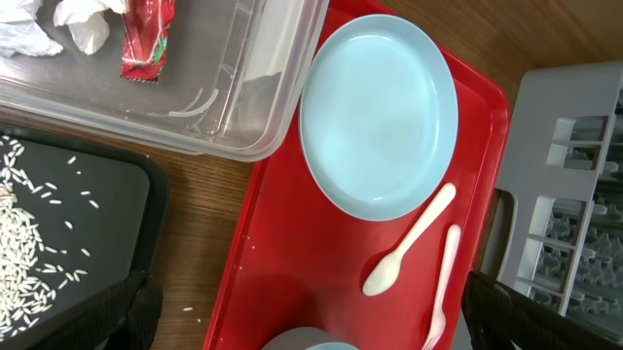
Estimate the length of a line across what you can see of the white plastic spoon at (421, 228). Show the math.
Real size ≈ 15.4 cm
Opposite edges: (368, 295), (455, 187)
Apparent size = √((455 − 368)² + (295 − 187)²) = 139 px
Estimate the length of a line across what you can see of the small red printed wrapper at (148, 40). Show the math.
Real size ≈ 2.7 cm
Opposite edges: (124, 39), (166, 41)
Apparent size = √((166 − 124)² + (41 − 39)²) = 42 px
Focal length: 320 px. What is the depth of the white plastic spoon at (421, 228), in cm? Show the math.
Depth = focal length × real size / apparent size = 320 × 15.4 / 139 = 35.5 cm
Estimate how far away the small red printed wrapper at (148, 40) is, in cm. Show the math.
Depth = focal length × real size / apparent size = 320 × 2.7 / 42 = 20.6 cm
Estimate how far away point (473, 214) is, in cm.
38.6
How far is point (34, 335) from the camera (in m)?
0.059
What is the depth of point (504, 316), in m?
0.074
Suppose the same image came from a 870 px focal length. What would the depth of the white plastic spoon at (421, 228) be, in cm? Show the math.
Depth = focal length × real size / apparent size = 870 × 15.4 / 139 = 96.4 cm
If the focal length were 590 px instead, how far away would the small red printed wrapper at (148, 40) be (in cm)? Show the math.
Depth = focal length × real size / apparent size = 590 × 2.7 / 42 = 37.9 cm
